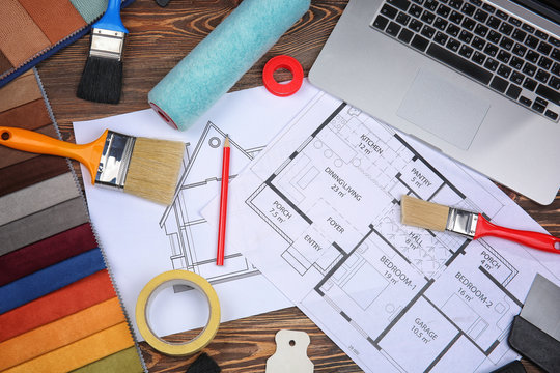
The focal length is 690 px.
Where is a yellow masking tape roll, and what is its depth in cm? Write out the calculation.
Location: (171, 282)
Opposite edges: (166, 271), (190, 353)
Apparent size = √((190 − 166)² + (353 − 271)²) = 85 px
Real size ≈ 9.9 cm
Distance from the camera = focal length × real size ÷ apparent size = 690 × 9.9 ÷ 85 = 80.4 cm
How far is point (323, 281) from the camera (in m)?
0.87
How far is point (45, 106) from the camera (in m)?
0.87
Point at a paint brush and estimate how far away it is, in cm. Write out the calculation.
Location: (469, 225)
Opposite edges: (400, 206), (558, 246)
Apparent size = √((558 − 400)² + (246 − 206)²) = 163 px
Real size ≈ 20.9 cm
Distance from the camera = focal length × real size ÷ apparent size = 690 × 20.9 ÷ 163 = 88.5 cm
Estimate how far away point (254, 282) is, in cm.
87.2
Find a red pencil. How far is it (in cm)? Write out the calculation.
Location: (223, 203)
Opposite edges: (220, 264), (226, 135)
Apparent size = √((226 − 220)² + (264 − 135)²) = 129 px
Real size ≈ 16.4 cm
Distance from the camera = focal length × real size ÷ apparent size = 690 × 16.4 ÷ 129 = 87.7 cm
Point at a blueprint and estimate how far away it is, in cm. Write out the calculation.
Location: (182, 222)
Opposite edges: (140, 338), (225, 95)
Apparent size = √((225 − 140)² + (338 − 95)²) = 257 px
Real size ≈ 32.7 cm
Distance from the camera = focal length × real size ÷ apparent size = 690 × 32.7 ÷ 257 = 87.8 cm
